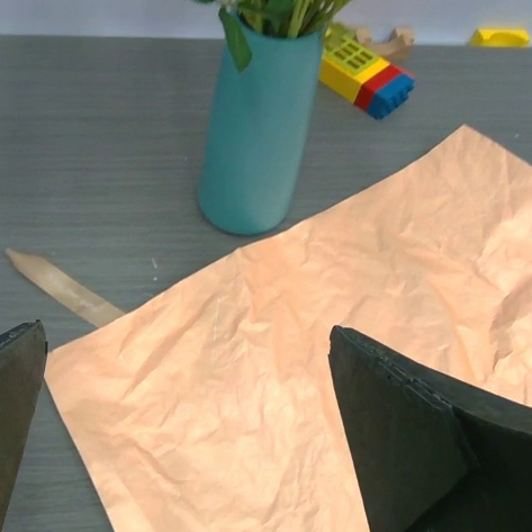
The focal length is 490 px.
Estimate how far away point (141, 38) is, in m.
0.668
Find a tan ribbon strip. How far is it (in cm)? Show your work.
Pixel: (61, 287)
Edge pixels: (5, 249), (112, 321)
Size in pixels = √((112 - 5)² + (321 - 249)²) = 129 px
Real size ≈ 12.9 cm
Depth = focal length · real size / size in pixels = 490 · 12.9 / 129 = 49.0 cm
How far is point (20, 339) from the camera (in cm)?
12.7
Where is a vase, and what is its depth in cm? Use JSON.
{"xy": [258, 129], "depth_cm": 38.9}
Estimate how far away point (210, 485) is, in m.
0.383
